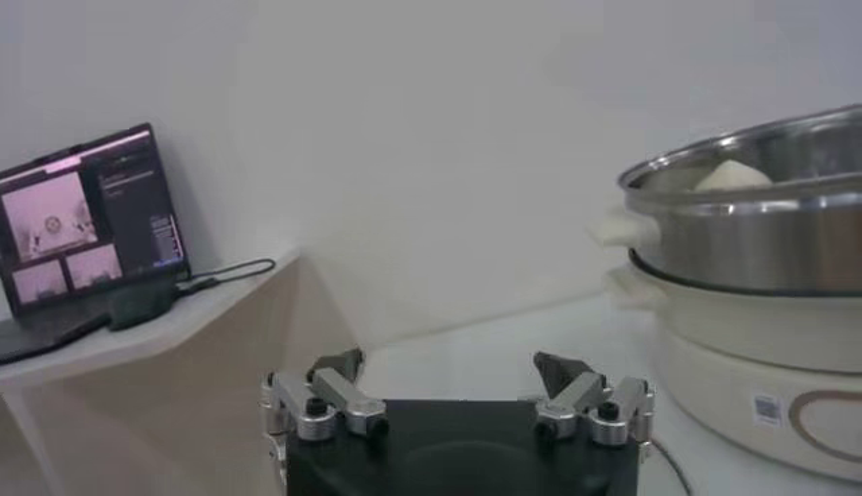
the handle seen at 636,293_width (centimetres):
3.3
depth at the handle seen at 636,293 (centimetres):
38.8
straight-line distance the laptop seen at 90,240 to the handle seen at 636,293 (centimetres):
81.2
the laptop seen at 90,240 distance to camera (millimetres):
718
